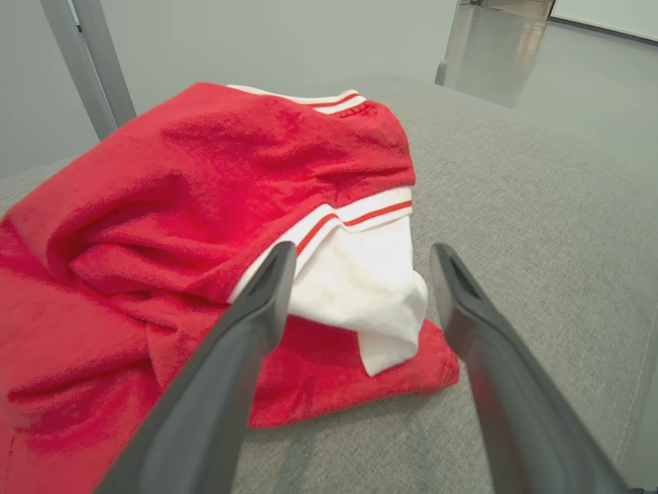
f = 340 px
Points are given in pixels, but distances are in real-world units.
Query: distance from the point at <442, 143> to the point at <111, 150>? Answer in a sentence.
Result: The point at <442, 143> and the point at <111, 150> are 32.5 centimeters apart.
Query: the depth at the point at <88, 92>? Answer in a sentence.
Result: Looking through the camera, the point at <88, 92> is about 54.6 centimeters away.
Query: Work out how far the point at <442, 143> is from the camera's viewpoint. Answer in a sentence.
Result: Measured from the camera, the point at <442, 143> is 36.9 centimeters away.
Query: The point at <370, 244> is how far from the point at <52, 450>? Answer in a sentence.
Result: Between the point at <52, 450> and the point at <370, 244>, the distance is 15.1 centimeters.
